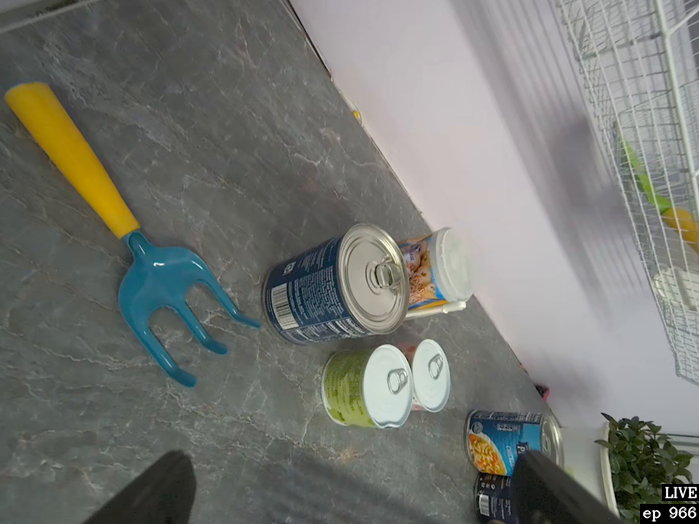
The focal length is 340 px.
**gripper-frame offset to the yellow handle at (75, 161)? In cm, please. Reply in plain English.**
To bring the fingertips to the yellow handle at (75, 161), the gripper must move 18.1 centimeters to the left, 5.1 centimeters up and 17.0 centimeters forward.

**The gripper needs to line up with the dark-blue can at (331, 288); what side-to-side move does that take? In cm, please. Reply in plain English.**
Measured sideways from the fingers, the position of the dark-blue can at (331, 288) is 1.2 centimeters to the left.

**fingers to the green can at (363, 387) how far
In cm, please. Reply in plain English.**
Right now, the green can at (363, 387) is 21.7 centimeters from the gripper tips.

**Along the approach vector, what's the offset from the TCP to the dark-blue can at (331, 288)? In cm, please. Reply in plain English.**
Along where the gripper points, the separation between its tips and the dark-blue can at (331, 288) is 15.7 centimeters.

